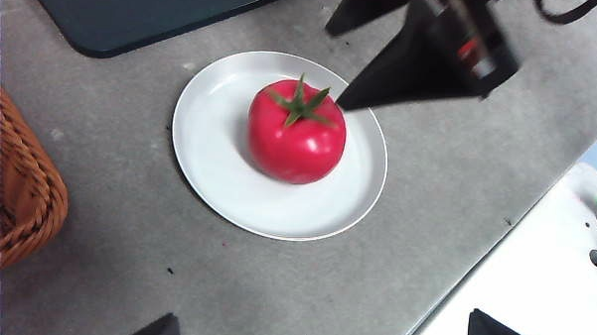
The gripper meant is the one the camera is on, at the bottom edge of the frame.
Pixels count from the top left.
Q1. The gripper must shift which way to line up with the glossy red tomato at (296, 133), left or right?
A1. The glossy red tomato at (296, 133)? left.

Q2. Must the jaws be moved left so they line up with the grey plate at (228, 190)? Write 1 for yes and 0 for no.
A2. 1

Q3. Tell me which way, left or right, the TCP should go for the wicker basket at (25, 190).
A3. Hmm, left.

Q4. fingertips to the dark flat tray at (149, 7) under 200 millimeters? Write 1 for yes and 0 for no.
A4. 0

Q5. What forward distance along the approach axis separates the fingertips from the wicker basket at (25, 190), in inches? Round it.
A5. 6 inches or so.

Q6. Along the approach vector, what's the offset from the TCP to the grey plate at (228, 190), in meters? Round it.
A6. 0.24 meters.

